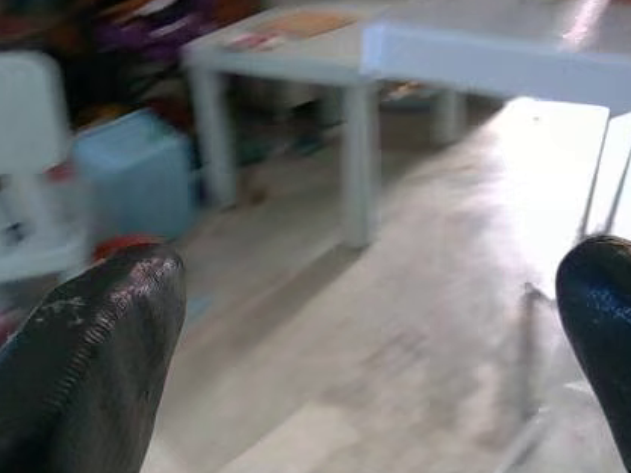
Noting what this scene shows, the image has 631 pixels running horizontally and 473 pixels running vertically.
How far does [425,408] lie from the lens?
110.5 cm

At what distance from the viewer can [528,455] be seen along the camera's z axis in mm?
1009

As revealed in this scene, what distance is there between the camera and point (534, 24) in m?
0.504

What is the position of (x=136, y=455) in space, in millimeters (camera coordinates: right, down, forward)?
(-24, 29, 83)

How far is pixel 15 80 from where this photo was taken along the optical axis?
0.915 metres

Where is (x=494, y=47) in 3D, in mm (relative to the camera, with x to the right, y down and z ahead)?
(137, -146, 471)

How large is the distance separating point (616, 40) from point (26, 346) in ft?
1.654

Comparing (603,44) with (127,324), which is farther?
(603,44)

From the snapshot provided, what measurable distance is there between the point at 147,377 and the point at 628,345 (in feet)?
0.209

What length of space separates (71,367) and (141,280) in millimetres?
21

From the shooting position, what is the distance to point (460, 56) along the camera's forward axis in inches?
19.13

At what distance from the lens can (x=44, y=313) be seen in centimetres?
7.4

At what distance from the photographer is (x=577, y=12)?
0.532 metres

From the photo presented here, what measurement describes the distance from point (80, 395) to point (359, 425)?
1069 mm

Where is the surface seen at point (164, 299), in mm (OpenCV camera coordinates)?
(-22, 9, 90)

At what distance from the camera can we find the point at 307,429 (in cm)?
108.1

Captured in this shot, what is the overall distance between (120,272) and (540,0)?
1.931 ft

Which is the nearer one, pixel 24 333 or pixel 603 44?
pixel 24 333

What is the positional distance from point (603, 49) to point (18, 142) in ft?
2.771

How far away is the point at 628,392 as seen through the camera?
0.080 metres
